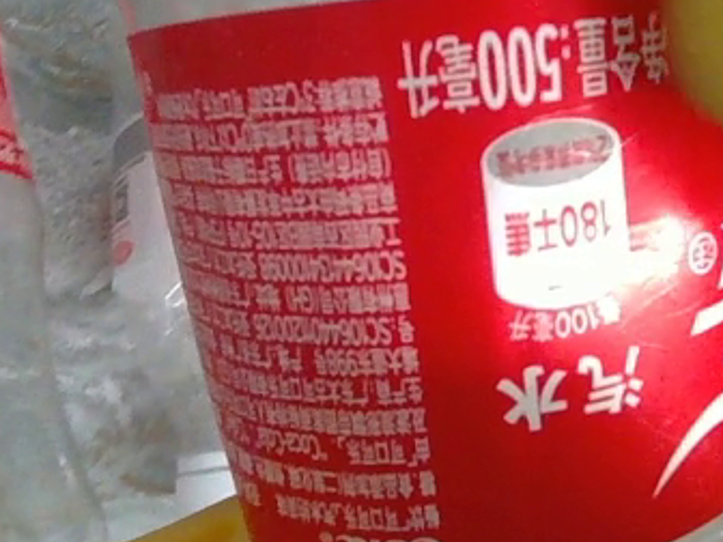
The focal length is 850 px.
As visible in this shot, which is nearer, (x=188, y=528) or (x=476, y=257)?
(x=476, y=257)

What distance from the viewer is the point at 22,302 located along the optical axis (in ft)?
0.92

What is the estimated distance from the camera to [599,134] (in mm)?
58

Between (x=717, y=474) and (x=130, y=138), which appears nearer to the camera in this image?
(x=717, y=474)

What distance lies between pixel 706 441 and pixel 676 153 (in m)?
0.03

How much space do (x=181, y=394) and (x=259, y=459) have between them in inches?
9.21

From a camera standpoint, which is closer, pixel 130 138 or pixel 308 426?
pixel 308 426

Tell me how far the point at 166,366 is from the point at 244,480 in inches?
9.06

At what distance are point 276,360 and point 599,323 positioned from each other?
0.082 feet

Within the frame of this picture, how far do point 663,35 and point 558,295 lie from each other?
0.066 ft

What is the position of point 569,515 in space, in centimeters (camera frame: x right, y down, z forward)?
(1.6, 1.9, 6.6)

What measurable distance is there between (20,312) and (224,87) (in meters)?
0.24

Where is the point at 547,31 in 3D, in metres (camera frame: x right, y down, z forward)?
(0.013, -0.016, 0.055)

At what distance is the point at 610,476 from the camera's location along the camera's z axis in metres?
0.07

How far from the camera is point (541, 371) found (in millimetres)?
62

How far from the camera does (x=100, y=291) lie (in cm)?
29.4

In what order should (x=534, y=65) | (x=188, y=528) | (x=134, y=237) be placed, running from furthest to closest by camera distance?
(x=134, y=237) > (x=188, y=528) > (x=534, y=65)

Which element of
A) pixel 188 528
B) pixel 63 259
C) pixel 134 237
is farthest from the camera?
pixel 63 259

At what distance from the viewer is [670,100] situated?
5.8 centimetres

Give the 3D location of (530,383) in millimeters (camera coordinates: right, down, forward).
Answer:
(13, 8, 62)

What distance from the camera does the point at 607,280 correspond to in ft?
0.20

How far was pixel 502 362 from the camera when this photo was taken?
62 mm

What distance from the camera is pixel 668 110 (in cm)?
5.8
